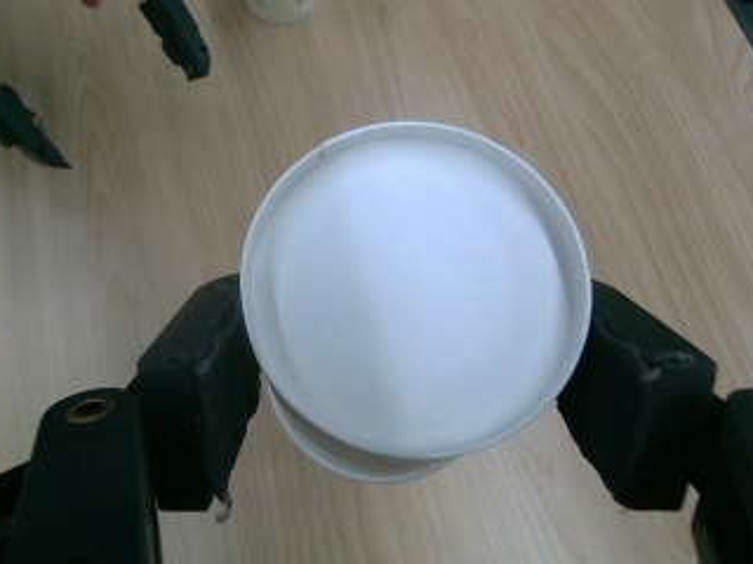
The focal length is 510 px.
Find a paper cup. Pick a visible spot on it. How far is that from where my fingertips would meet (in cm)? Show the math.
Where the fingertips would meet: at (399, 311), depth ≈ 11.2 cm
Paper cup: at (417, 287), depth ≈ 8.2 cm
Ahead = object depth − fingertip depth = 8.2 − 11.2 = -3.0 cm
Right of the fingertips ≈ 0.0 cm
Down from the fingertips ≈ -0.6 cm
Distance = √(ahead² + right² + down²) = √((-3.0)² + 0.0² + (-0.6)²) = 3.1 cm
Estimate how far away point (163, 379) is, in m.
0.07
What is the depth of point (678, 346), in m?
0.07
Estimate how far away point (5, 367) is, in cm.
30.9
